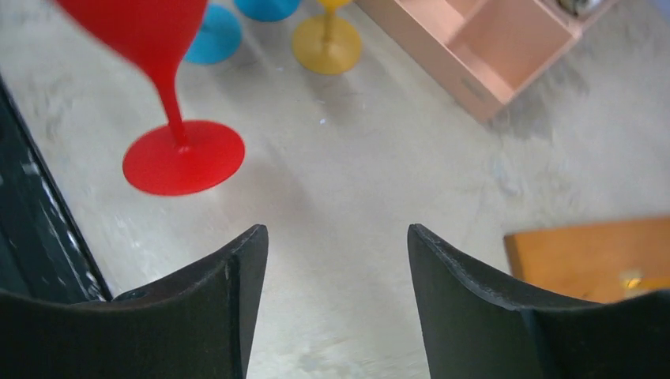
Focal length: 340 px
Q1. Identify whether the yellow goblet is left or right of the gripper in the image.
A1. left

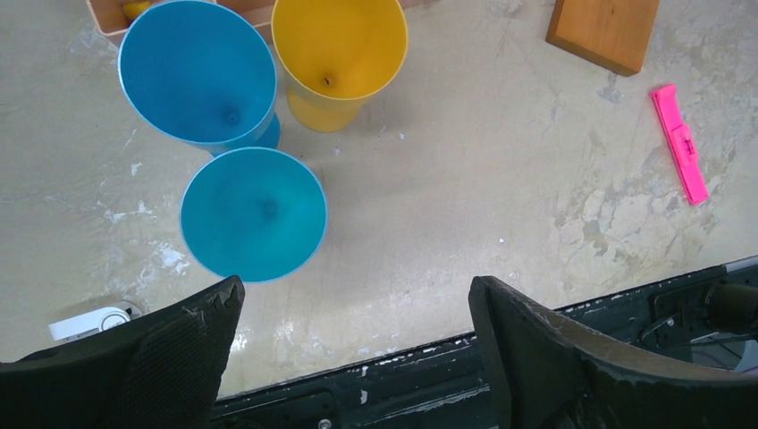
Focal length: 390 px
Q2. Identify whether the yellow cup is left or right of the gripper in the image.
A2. left

